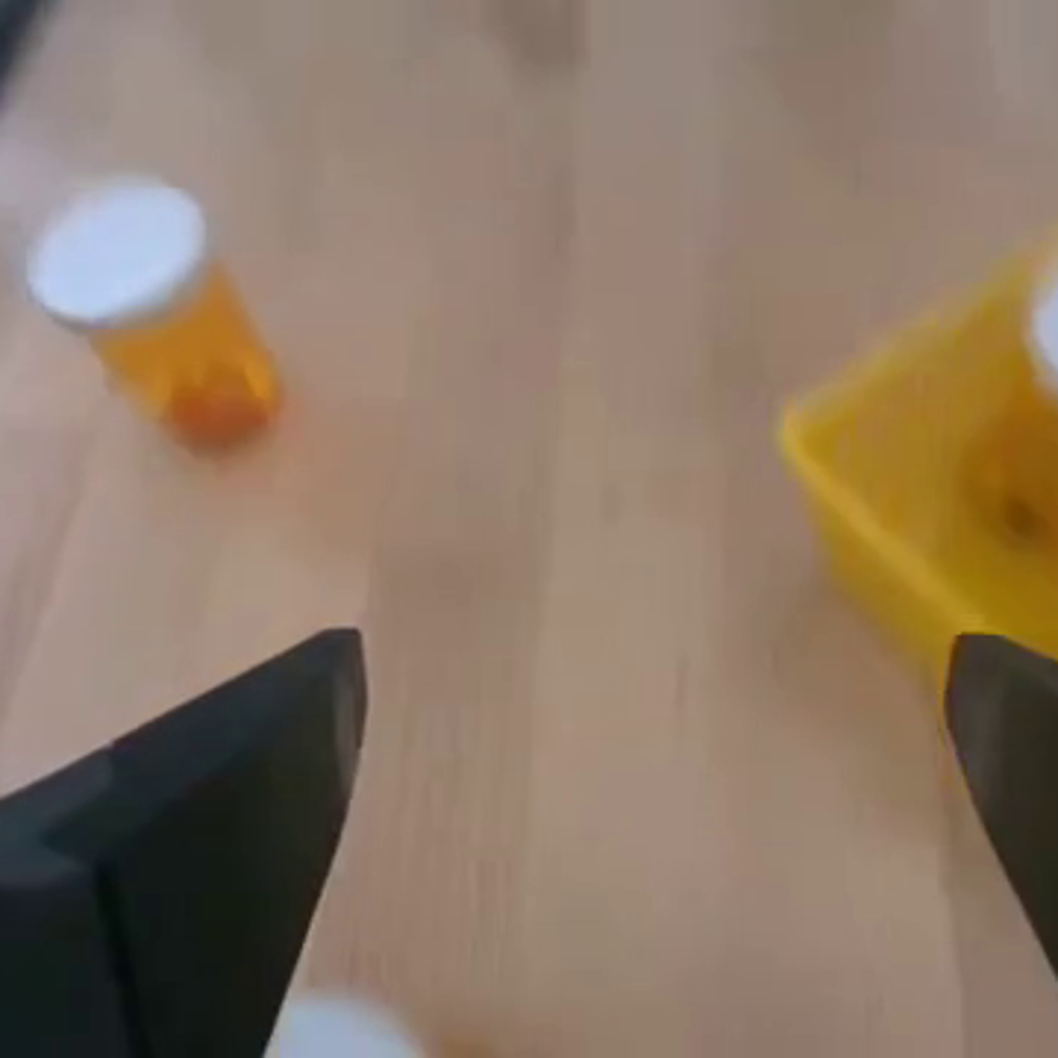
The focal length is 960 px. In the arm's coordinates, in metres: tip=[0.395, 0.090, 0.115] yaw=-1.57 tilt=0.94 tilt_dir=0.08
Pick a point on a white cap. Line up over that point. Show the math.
White cap: pixel (121, 251)
Where the gripper would land: (665, 910)
Gap right in the picture ≈ -0.125 m
Gap up in the picture ≈ 0.142 m
Picture right, in the arm's axes = (cos(yaw), sin(yaw)) = (cos(-1.57), sin(-1.57)) = (0.001, -1.000)
Picture up, in the arm's axes = (-sin(yaw), cos(yaw)) = (1.000, 0.001)
Move = gap right * picture right + gap up * picture up = -0.125 * (0.001, -1.000) + 0.142 * (1.000, 0.001) = (0.142, 0.125) m
New position = tip + move = (0.395, 0.090) + (0.142, 0.125) = (0.537, 0.215) m
Distance to move = sqrt(0.142^2 + 0.125^2) = 0.189 m
Lined up before the move (within 0.02 m)? 0.189 >= 0.02, so no
